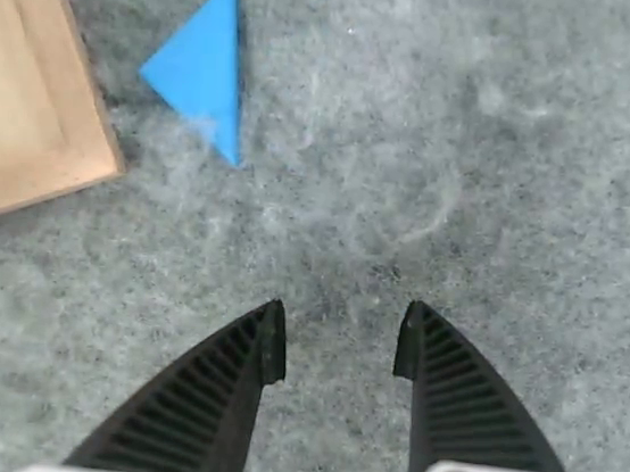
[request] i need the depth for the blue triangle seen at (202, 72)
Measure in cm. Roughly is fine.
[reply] 13 centimetres
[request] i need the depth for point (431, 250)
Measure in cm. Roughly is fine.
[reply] 15 centimetres
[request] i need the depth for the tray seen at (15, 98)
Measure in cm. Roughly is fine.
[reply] 13 centimetres
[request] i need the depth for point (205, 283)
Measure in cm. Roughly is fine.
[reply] 14 centimetres
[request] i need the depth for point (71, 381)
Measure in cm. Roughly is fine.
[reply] 14 centimetres
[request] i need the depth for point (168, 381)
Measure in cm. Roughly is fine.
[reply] 10 centimetres
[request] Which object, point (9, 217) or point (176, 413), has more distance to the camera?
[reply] Point (9, 217)
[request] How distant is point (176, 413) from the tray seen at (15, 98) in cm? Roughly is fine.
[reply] 9 centimetres
